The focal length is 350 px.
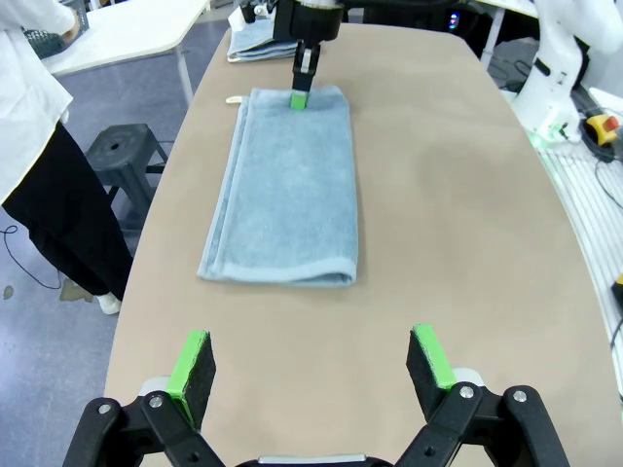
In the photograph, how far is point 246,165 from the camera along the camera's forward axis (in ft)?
1.550

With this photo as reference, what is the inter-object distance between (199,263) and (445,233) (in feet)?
0.970

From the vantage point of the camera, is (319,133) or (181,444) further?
(319,133)

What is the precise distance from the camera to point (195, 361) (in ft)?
0.355

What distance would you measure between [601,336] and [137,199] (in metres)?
1.450

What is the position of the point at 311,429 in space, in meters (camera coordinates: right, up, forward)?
(0.002, -0.174, 0.292)

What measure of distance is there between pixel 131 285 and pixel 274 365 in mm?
192

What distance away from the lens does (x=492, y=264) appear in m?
0.388

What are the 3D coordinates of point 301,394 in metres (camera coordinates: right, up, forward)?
(-0.008, -0.146, 0.311)

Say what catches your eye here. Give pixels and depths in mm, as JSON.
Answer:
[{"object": "dark stool", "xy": [123, 156], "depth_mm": 1172}, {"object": "pale blue-grey towel", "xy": [286, 185], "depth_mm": 451}, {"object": "white side table", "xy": [117, 34], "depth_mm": 835}]

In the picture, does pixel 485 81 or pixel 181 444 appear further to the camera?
pixel 485 81

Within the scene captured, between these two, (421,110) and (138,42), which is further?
(138,42)

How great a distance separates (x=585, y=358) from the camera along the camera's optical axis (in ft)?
1.027

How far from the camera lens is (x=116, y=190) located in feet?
4.935

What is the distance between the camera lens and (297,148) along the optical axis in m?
0.487

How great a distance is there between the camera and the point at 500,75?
1.713m

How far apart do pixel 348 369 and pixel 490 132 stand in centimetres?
45.4

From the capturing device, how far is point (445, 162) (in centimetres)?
48.1
